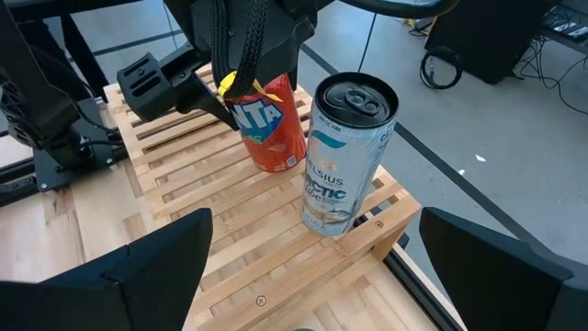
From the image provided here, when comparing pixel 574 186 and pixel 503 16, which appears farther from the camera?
pixel 503 16

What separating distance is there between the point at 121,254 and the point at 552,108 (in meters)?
2.614

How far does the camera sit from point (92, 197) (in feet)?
1.691

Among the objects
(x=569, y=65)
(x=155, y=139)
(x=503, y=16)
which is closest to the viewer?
(x=155, y=139)

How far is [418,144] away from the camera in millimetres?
1729

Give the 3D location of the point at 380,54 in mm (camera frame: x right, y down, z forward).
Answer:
(697, -870, 2292)

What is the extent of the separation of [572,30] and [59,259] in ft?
9.505

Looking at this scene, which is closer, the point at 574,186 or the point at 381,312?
the point at 381,312

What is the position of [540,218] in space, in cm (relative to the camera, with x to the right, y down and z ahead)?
(123.6, 25.3, 145.4)

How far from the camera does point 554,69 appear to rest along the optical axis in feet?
7.242

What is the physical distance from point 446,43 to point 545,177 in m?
1.122

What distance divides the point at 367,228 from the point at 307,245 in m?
0.066

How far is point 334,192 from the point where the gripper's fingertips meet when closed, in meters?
0.128

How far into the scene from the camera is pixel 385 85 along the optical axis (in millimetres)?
201

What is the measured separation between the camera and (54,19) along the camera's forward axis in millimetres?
867

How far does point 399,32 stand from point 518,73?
0.942 m

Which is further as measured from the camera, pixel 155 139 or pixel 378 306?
pixel 378 306

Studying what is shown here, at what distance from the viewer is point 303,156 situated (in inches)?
13.91

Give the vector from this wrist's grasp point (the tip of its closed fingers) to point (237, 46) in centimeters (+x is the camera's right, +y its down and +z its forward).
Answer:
(-4.1, -8.8, 6.1)

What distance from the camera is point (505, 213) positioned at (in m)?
1.463

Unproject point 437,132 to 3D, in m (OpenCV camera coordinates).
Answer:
(0.889, -0.207, 1.790)

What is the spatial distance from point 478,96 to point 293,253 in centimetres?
221.8

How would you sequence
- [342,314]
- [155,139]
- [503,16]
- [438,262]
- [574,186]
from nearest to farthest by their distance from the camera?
[438,262]
[155,139]
[342,314]
[574,186]
[503,16]

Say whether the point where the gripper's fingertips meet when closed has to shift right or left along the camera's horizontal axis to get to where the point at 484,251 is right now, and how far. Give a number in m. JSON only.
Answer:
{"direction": "right", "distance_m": 0.039}

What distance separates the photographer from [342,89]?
202 millimetres

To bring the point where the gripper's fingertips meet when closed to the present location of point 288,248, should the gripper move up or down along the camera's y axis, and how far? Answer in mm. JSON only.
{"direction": "down", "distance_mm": 62}

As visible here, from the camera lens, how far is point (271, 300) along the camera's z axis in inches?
10.36
